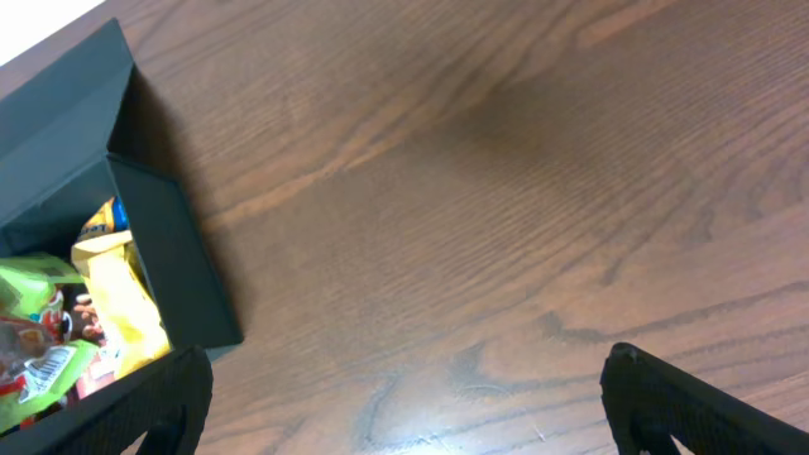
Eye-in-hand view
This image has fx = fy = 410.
In the photo, the yellow wrapper located at (103, 254) is found to the left of the gripper.
In the gripper's forward direction, the gap from the tips to the yellow wrapper located at (103, 254) measures 210 mm.
